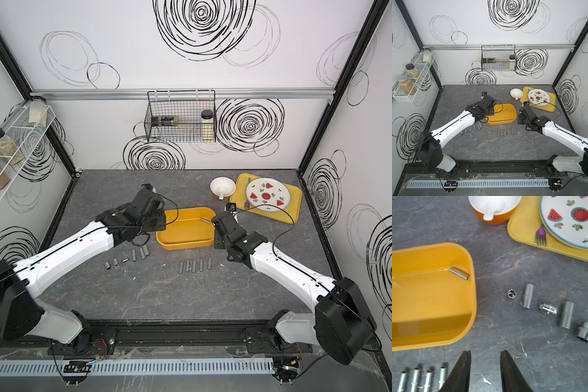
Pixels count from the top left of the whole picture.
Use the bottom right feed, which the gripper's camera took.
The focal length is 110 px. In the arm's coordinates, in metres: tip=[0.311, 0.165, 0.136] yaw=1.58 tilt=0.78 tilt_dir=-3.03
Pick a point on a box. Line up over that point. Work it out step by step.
Box: pixel (426, 300)
Where the gripper would land: (492, 342)
Offset right in the picture ≈ -0.144 m
Offset up in the picture ≈ 0.078 m
Picture right, in the arm's axes = (cos(yaw), sin(yaw)) = (cos(1.58), sin(1.58)) = (-0.009, 1.000)
Picture up, in the arm's axes = (-sin(yaw), cos(yaw)) = (-1.000, -0.009)
Move = offset right × picture right + offset up × picture up = -0.144 × (-0.009, 1.000) + 0.078 × (-1.000, -0.009) = (-0.077, -0.145) m
New position = tip + move = (0.311, 0.165) + (-0.077, -0.145) = (0.234, 0.020) m
Distance to move = √((-0.077)² + (-0.145)²) = 0.164 m
Lined up already (within 0.02 m)? 0.164 ≥ 0.02, so no
